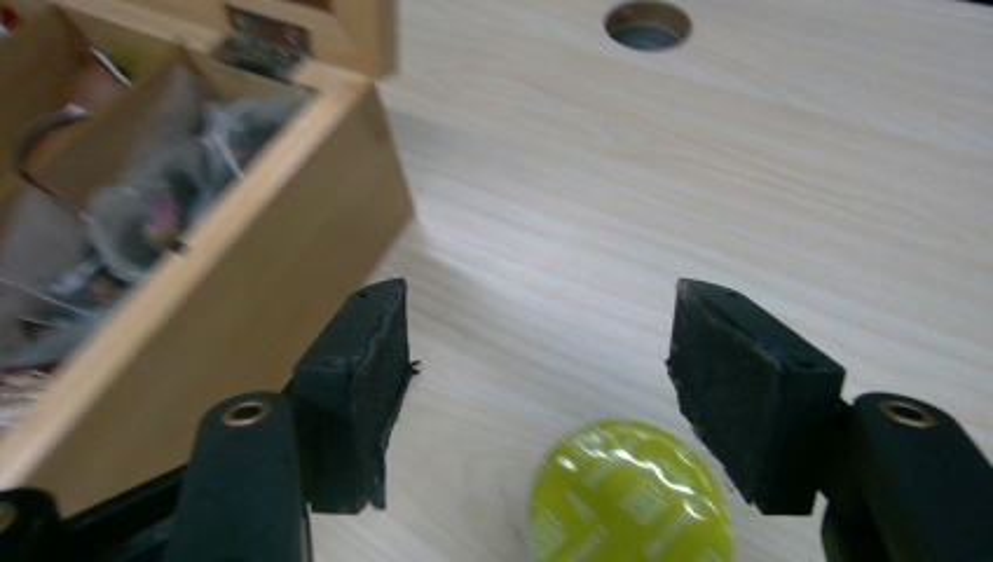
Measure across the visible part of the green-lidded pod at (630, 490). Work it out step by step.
Physical span ≈ 5.0 cm
Opposite edges: (532, 490), (720, 490)
Span in the image = 720 - 532 = 188 px
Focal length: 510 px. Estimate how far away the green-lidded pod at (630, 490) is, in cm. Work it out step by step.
Distance from the camera = focal length * physical span / span in the image = 510 * 5.0 / 188 = 13.6 cm
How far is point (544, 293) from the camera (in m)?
0.209
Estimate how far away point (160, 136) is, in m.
0.186
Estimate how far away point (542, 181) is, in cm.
23.9
